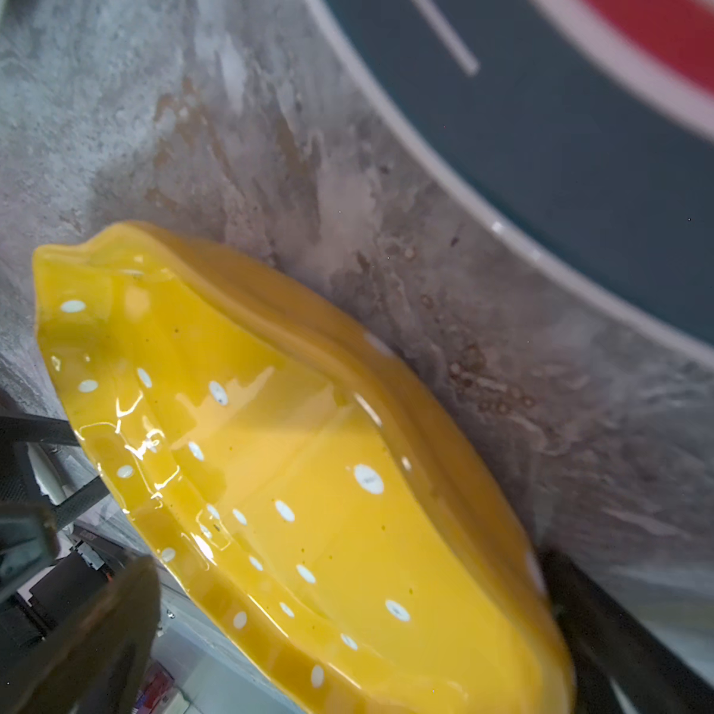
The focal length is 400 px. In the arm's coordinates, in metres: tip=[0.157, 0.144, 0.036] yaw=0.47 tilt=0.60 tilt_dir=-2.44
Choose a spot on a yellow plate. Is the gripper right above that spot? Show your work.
Yellow plate: pixel (289, 467)
Going straight down, the gripper lands at: (396, 489)
Error right in the image ≈ -0.027 m
Error up in the image ≈ 0.005 m
Image right, in the arm's axes = (cos(yaw), sin(yaw)) = (cos(0.47), sin(0.47)) = (0.892, 0.453)
Image up, in the arm's axes = (-sin(yaw), cos(yaw)) = (-0.453, 0.892)
Move = error right × image right + error up × image up = -0.027 × (0.892, 0.453) + 0.005 × (-0.453, 0.892) = (-0.026, -0.008) m
Target = tip + move = (0.157, 0.144) + (-0.026, -0.008) = (0.131, 0.136) m
Distance to move = √((-0.026)² + (-0.008)²) = 0.027 m
Lined up (within 0.02 m)? 0.027 ≥ 0.02, so no
